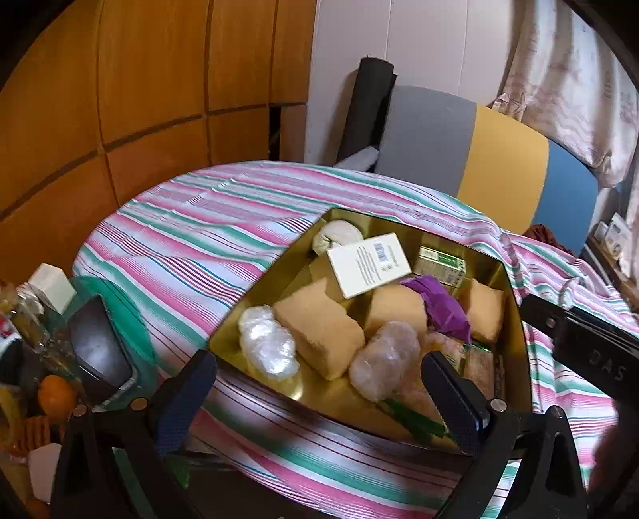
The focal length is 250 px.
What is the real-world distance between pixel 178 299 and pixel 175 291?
0.017 m

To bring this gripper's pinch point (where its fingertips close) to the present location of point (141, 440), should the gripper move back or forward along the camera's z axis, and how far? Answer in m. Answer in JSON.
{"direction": "back", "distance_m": 0.086}

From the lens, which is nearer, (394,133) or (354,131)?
(394,133)

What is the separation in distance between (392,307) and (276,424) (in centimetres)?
14.7

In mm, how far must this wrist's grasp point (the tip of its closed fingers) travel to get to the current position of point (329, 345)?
48

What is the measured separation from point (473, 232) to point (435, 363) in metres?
0.431

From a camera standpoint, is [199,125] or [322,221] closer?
[322,221]

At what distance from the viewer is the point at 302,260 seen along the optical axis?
30.8 cm

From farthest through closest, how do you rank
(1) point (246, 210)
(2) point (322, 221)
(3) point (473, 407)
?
(1) point (246, 210) > (2) point (322, 221) > (3) point (473, 407)

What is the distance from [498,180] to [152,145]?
1.235 m

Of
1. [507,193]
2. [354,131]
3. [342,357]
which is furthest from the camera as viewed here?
[354,131]

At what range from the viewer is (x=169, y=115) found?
1.626ft

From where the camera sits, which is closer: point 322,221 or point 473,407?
point 473,407

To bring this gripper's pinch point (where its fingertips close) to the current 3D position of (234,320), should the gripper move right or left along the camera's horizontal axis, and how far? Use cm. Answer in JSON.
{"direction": "left", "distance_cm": 7.0}

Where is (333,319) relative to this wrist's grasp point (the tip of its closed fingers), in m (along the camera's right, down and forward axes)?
(0.013, -0.003, 0.061)

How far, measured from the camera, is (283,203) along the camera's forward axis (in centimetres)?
45.8

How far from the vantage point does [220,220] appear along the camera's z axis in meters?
0.399

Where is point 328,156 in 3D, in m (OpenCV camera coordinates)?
(0.063, -0.730, 1.332)

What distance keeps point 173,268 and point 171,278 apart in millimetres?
16

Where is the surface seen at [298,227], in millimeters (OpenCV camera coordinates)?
(-31, -82, 382)

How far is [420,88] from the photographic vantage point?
750 millimetres

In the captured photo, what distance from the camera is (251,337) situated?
188 millimetres

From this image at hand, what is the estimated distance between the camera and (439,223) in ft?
1.434

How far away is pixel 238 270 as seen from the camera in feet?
0.966

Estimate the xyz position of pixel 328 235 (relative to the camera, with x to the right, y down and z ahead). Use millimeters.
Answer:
(14, -55, 306)

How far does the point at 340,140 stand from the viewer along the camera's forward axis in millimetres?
1241

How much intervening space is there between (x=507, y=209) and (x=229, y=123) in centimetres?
116.6
